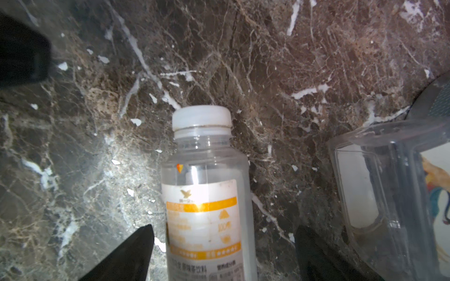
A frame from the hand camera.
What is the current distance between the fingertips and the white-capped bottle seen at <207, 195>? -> 1.2 inches
